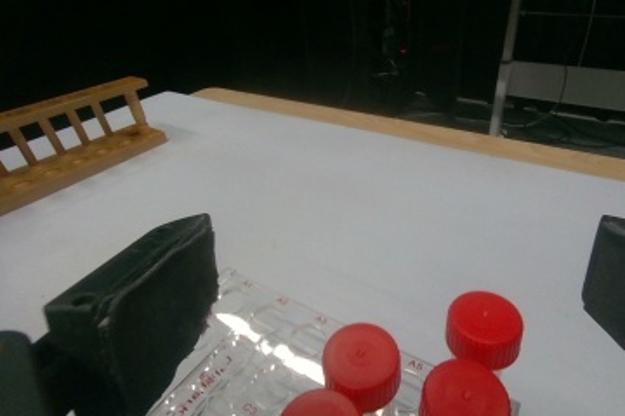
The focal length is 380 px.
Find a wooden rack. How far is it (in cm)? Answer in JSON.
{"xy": [25, 184], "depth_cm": 41.1}
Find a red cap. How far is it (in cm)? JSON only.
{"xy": [361, 370], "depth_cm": 9.6}
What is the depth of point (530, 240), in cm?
32.3
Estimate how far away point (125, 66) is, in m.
1.278
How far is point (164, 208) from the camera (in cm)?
38.5
